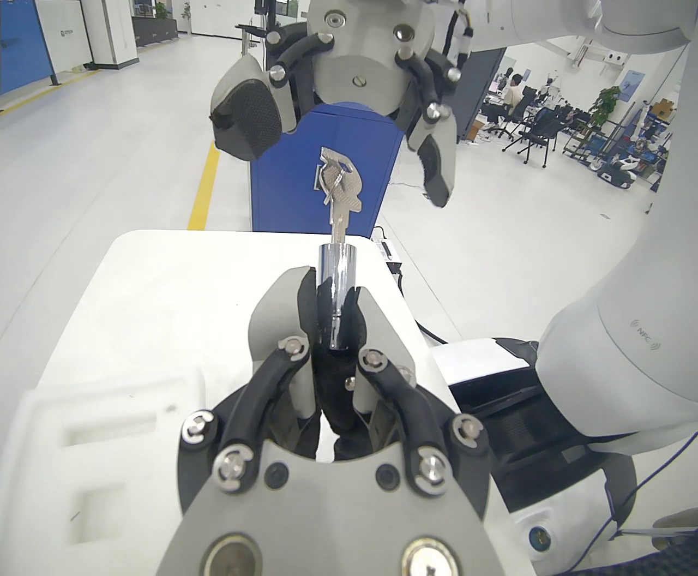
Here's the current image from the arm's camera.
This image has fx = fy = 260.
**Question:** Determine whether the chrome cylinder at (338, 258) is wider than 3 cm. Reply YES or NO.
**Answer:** NO.

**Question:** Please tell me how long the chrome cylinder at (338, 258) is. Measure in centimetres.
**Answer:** 4.8 cm.

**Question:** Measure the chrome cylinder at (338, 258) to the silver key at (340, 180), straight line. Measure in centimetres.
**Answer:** 4.0 cm.

